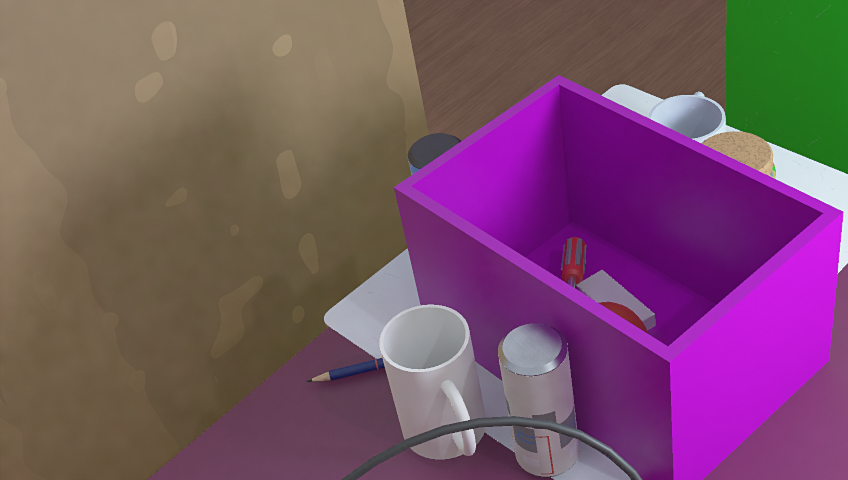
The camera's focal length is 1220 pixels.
distance the pen at (350, 370) to the can at (539, 396) ... 0.238 m
the mug at (434, 386) z distance from camera ... 0.961 m
point (811, 19) ↔ the mug at (434, 386) distance ... 0.750 m
the can at (539, 396) depth estimate ... 0.921 m
the pen at (350, 370) camera range ... 1.103 m
distance from camera to the screwdriver at (573, 261) ... 1.119 m
